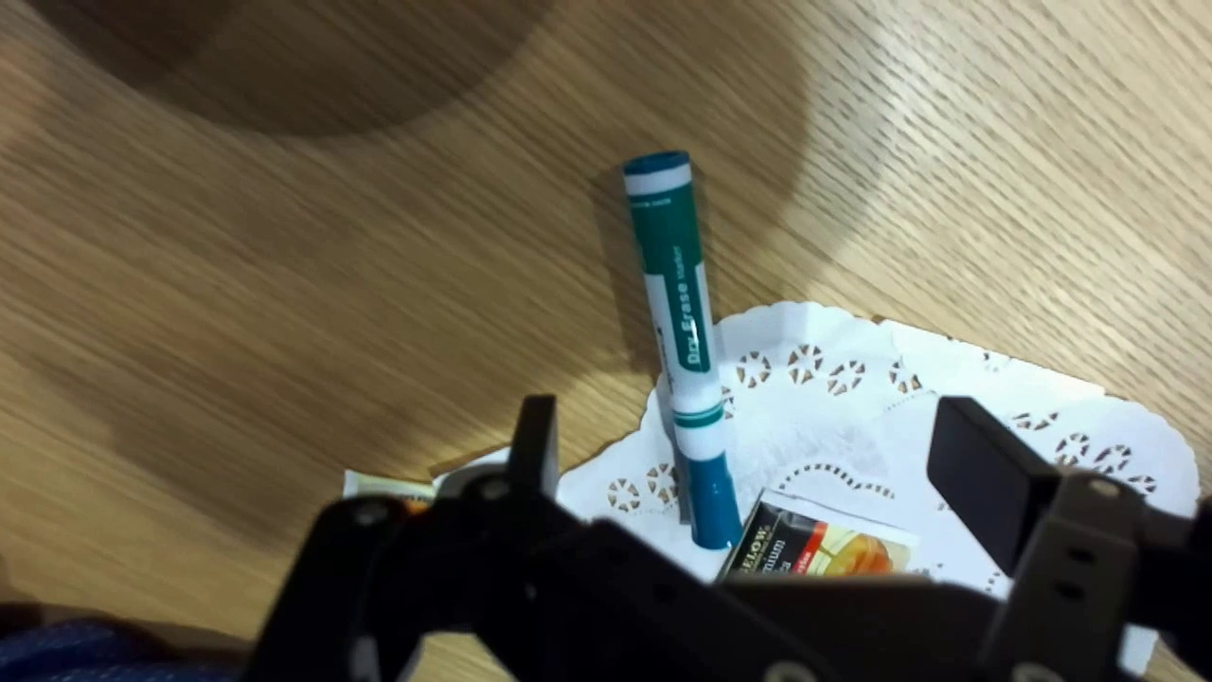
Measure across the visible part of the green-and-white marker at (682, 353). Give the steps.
Physical size ≈ 1.7 cm
Endpoints: (660, 357), (714, 348)
Size in the image = √((714 − 660)² + (357 − 348)²) = 55 px
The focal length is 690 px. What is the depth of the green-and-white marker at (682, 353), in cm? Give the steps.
Depth = focal length × physical size ÷ size in the image = 690 × 1.7 ÷ 55 = 21.3 cm
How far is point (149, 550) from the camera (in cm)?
24.5
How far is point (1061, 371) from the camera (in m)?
0.237
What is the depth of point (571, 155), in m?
0.205
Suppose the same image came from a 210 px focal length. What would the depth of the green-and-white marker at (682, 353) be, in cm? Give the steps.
Depth = focal length × physical size ÷ size in the image = 210 × 1.7 ÷ 55 = 6.5 cm
